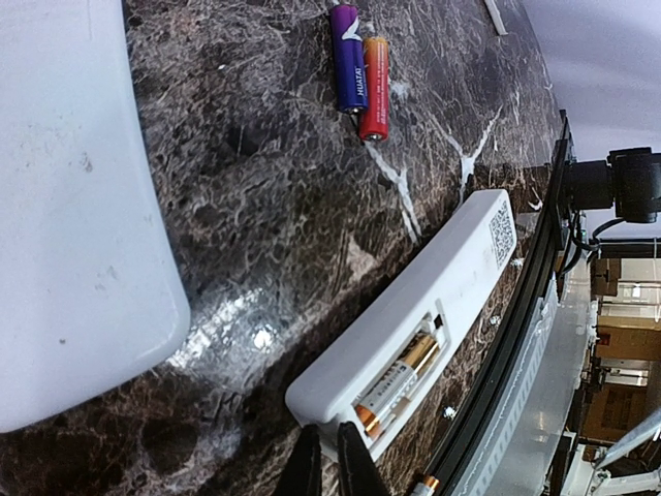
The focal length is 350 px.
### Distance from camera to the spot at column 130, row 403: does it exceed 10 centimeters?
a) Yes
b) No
b) No

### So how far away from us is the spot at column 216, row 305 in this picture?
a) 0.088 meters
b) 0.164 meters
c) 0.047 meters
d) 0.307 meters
a) 0.088 meters

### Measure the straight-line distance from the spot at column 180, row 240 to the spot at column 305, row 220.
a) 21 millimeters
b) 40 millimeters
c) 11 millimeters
b) 40 millimeters

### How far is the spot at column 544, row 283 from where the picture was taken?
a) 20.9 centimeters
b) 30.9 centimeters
b) 30.9 centimeters

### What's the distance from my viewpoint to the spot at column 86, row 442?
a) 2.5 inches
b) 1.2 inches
a) 2.5 inches

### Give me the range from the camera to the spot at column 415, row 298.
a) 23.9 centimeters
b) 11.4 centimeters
b) 11.4 centimeters

